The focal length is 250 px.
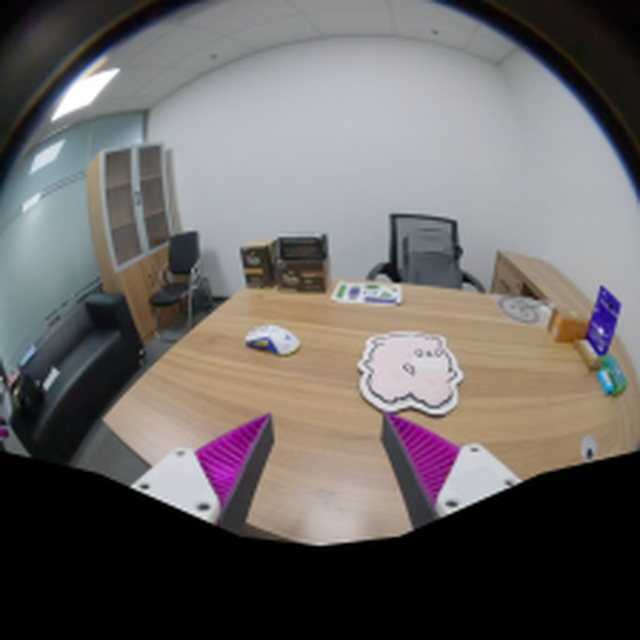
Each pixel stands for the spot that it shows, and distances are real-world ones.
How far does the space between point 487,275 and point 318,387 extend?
5.989 ft

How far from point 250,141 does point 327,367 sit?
82.99 inches

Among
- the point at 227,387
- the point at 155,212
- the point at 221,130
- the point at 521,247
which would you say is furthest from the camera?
the point at 155,212

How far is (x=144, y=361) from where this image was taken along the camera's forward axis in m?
1.776

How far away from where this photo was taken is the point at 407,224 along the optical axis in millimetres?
1336

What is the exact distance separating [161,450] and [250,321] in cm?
40.4

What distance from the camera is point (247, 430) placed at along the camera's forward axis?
0.126 m

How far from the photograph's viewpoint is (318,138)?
1535 mm

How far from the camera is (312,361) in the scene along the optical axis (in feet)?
1.587

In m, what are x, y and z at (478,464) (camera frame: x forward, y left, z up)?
(0.075, -0.066, -0.061)

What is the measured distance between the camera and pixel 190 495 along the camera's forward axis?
62mm

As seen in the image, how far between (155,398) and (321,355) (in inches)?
13.85

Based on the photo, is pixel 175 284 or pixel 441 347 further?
pixel 175 284

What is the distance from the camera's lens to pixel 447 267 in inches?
47.29

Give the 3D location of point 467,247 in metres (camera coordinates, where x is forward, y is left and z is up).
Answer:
(1.583, -1.097, 0.540)

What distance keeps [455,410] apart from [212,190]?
2.507 m

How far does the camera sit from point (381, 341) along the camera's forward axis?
51.5 centimetres

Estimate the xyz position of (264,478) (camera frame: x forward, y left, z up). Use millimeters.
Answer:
(273, 73, -208)

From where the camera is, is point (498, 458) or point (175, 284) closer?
point (498, 458)

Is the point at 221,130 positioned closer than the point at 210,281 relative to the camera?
Yes

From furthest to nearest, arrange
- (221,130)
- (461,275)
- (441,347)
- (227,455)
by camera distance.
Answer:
(221,130)
(461,275)
(441,347)
(227,455)

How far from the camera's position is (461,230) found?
1541 millimetres

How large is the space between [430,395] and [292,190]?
1902mm
